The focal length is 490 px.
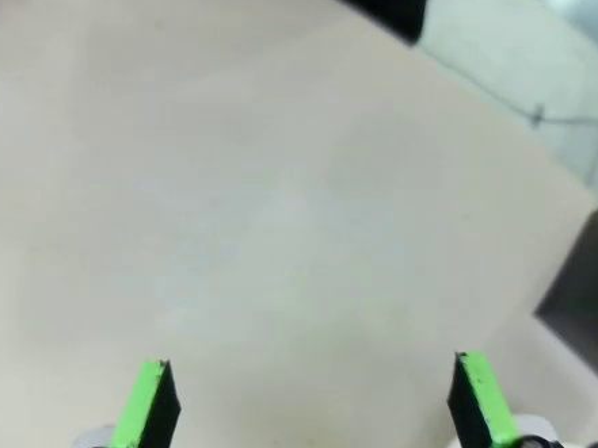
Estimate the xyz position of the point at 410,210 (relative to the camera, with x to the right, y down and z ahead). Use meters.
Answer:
(0.086, -0.011, 0.375)

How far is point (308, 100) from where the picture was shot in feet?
1.278

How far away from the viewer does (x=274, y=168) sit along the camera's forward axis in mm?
378

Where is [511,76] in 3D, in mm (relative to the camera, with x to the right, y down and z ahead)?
(665, -465, 1403)

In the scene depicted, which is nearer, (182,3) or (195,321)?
(195,321)

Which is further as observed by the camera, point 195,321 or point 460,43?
point 460,43

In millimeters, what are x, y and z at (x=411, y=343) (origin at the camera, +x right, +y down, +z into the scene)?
(85, 89, 356)

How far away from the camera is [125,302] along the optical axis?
1.164 ft

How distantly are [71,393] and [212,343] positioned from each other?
0.399 ft

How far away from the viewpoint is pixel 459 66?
54.88 inches

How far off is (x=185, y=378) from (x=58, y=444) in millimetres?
122

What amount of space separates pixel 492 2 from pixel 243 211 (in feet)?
4.888

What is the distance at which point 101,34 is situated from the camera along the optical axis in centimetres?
39.6

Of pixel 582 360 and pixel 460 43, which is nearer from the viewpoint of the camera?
pixel 582 360

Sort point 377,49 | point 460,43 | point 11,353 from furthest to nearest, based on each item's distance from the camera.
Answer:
point 460,43, point 377,49, point 11,353

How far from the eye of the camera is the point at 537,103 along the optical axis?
1389 mm

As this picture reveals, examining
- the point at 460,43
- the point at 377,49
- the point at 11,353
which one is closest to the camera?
the point at 11,353

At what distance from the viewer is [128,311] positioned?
1.160 ft

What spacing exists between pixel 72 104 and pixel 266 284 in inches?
8.86

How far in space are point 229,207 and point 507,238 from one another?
0.727 ft

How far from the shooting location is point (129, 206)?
0.369 meters

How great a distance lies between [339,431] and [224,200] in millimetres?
194

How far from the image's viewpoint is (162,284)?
35.8 cm
